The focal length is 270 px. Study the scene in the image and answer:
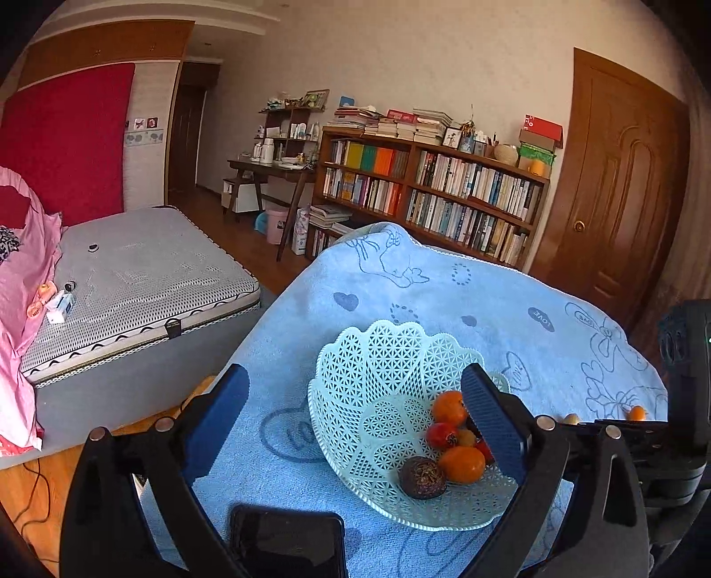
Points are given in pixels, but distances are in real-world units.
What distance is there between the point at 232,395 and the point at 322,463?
4.81 inches

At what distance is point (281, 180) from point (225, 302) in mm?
2208

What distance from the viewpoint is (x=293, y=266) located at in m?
2.172

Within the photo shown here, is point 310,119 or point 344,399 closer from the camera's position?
point 344,399

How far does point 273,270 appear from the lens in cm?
204.7

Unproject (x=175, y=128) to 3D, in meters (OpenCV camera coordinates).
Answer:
(-3.348, -3.091, 3.685)

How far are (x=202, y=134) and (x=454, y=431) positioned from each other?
227.76 inches

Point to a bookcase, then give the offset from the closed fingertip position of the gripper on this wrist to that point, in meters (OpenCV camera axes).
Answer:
(436, 191), offset (0.500, -0.630, 1.377)

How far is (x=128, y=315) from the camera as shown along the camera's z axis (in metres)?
0.726

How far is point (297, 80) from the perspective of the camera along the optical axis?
7.227ft

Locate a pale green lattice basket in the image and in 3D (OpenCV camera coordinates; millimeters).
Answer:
[378,356], at (27, 67, 277)

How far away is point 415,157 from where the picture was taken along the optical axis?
150.5cm

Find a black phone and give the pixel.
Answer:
(289, 543)

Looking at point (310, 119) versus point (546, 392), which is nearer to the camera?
point (546, 392)

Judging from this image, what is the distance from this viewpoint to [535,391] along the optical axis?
0.303 metres

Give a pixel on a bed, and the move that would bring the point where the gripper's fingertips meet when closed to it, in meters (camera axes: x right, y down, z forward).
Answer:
[147,285], offset (-0.845, -0.061, 0.766)

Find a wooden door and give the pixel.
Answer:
(622, 191)

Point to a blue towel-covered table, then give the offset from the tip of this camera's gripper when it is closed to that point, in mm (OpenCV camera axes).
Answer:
[400, 285], offset (82, -45, 330)

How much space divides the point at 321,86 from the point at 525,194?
2039 mm

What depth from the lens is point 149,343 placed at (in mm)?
743

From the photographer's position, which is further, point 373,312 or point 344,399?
point 373,312

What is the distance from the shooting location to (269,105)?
236.0 cm

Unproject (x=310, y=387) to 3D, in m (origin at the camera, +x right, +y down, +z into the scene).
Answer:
(-0.029, 0.067, 0.180)
